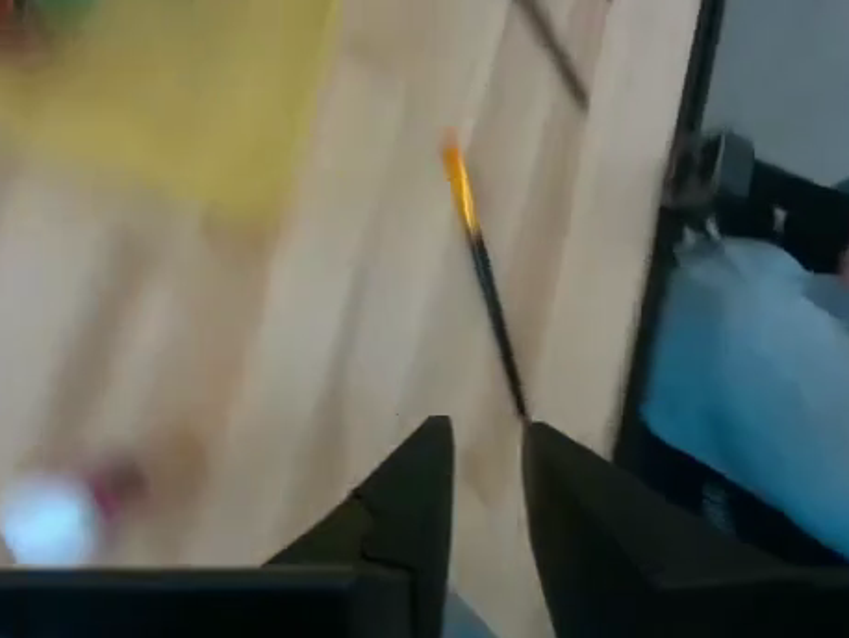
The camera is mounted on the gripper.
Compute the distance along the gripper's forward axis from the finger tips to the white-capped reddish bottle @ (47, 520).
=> About 81 mm.
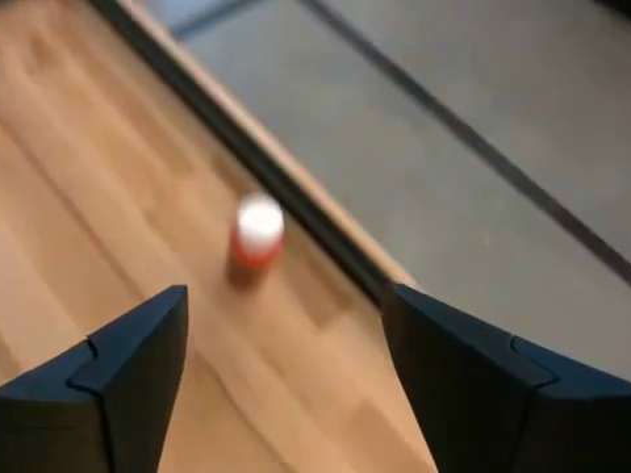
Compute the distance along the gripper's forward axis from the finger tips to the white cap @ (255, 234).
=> About 135 mm.
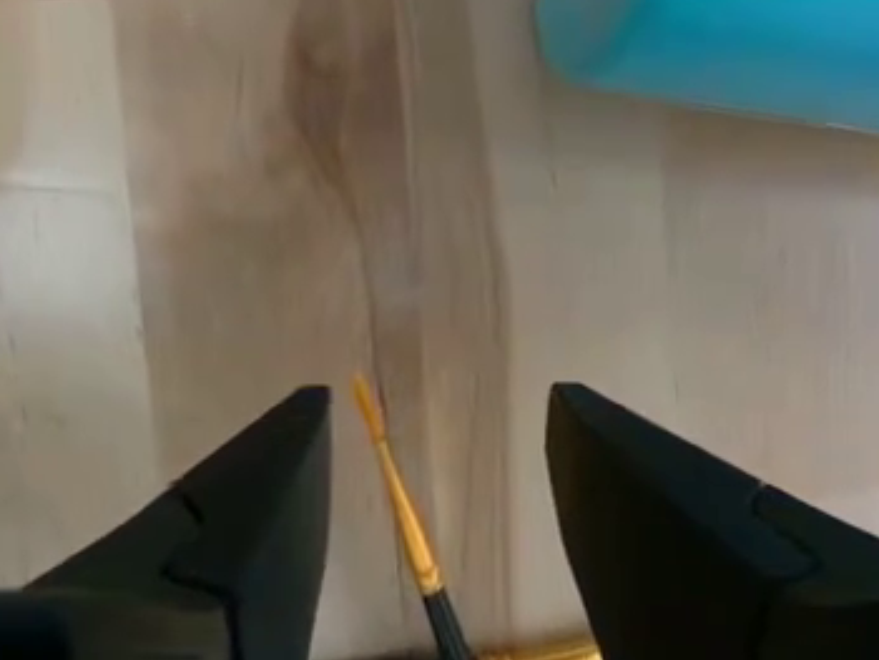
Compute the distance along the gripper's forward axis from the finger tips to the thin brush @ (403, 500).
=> About 17 mm.
